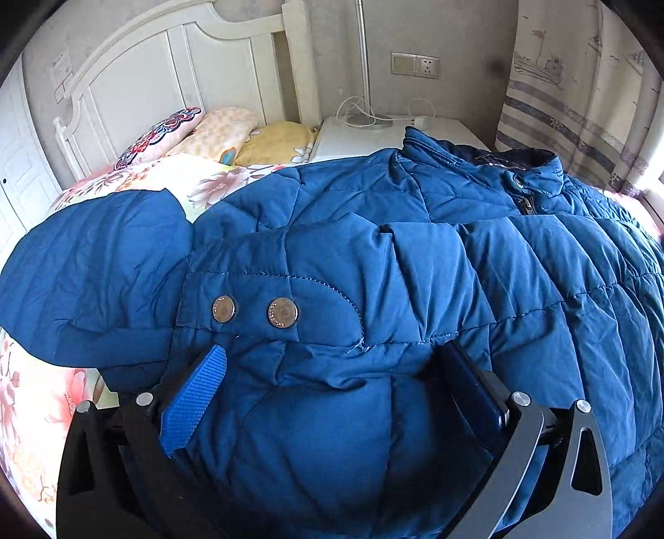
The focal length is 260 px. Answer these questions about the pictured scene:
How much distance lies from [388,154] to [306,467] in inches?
9.65

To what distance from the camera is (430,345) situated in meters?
0.102

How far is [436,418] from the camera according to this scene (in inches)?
3.37

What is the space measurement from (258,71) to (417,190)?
2.823 ft

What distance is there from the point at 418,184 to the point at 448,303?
11.1cm

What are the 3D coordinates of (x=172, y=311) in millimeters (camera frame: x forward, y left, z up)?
(129, 95, -22)

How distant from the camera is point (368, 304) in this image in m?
0.103

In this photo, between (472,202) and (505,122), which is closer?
(472,202)

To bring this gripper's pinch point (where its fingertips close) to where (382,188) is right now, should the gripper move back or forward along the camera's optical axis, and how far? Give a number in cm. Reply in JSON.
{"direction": "forward", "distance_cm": 5.3}

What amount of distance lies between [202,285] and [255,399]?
0.213 ft

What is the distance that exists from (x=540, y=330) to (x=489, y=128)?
1.056 meters

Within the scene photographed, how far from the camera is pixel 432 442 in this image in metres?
0.079

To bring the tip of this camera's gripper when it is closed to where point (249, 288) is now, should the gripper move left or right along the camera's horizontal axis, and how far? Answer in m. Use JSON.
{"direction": "left", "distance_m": 0.039}

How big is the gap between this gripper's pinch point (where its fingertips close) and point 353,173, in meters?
0.138

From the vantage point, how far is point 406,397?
0.093 metres

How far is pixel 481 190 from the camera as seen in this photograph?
175mm

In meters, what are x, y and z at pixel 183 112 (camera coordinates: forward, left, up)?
(0.612, 0.496, 0.535)

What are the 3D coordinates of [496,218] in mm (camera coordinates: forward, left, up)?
(153, -116, 40)

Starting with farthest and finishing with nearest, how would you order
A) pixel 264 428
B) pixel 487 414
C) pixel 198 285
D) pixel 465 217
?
pixel 465 217 → pixel 198 285 → pixel 264 428 → pixel 487 414

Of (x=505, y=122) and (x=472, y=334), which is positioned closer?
(x=472, y=334)

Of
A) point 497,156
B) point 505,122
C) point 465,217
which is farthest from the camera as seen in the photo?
point 505,122

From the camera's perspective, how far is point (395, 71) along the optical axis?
2.181 ft

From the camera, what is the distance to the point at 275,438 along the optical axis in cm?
8.2

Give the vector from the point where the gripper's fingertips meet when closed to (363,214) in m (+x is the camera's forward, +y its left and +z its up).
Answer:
(0.035, -0.020, 0.074)

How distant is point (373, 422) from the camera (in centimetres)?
8.7

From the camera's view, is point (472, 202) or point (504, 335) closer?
point (504, 335)

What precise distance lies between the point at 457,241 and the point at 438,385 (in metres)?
0.073
